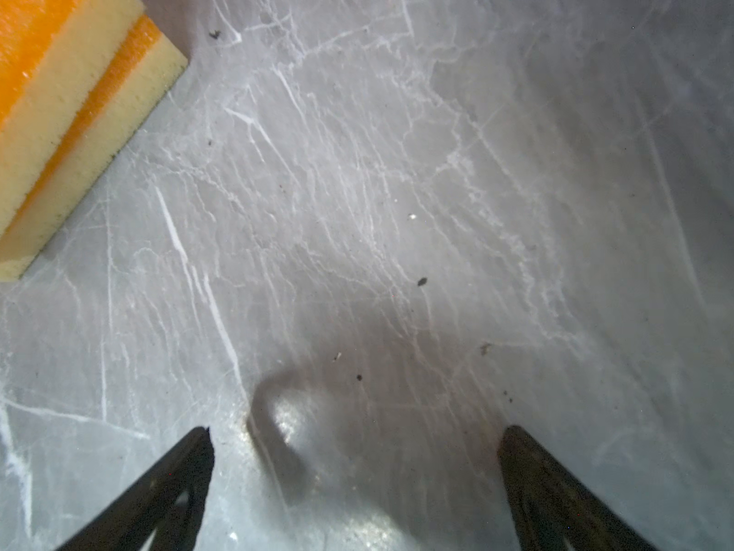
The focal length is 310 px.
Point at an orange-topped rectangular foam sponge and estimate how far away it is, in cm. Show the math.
Location: (148, 64)
Edge pixels: (9, 280), (165, 36)
Size in pixels = √((165 − 9)² + (280 − 36)²) = 290 px
True size ≈ 11.3 cm
Depth = focal length × true size ÷ size in pixels = 310 × 11.3 ÷ 290 = 12.1 cm
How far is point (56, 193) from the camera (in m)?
0.120
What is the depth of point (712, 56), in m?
0.099
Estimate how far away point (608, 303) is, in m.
0.097
